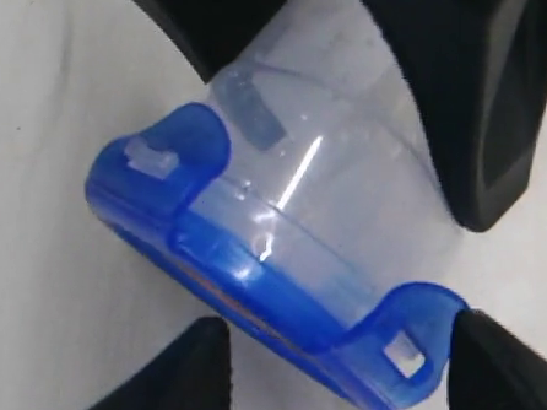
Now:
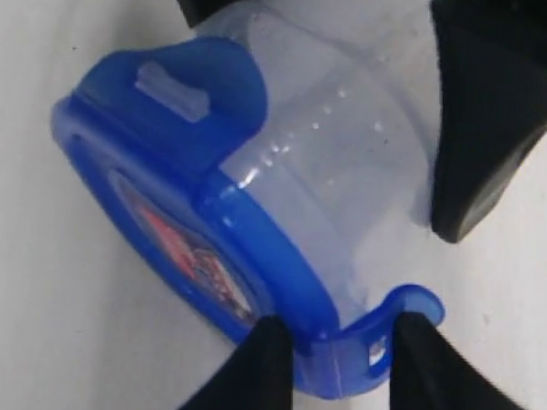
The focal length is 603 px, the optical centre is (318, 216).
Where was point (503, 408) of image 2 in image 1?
on the gripper
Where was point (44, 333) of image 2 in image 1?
out of view
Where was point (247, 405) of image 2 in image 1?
on the gripper
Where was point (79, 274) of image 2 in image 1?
[2, 308]
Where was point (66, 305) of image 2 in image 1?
out of view
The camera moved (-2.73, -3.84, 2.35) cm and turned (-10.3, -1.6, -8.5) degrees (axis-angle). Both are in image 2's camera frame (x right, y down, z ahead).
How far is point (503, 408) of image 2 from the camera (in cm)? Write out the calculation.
Match in image 1: it moves with the camera, so can't triangulate
Depth ≈ 8.0 cm
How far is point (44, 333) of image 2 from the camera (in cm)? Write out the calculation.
Match in image 1: out of view, so can't triangulate
Depth ≈ 17.4 cm
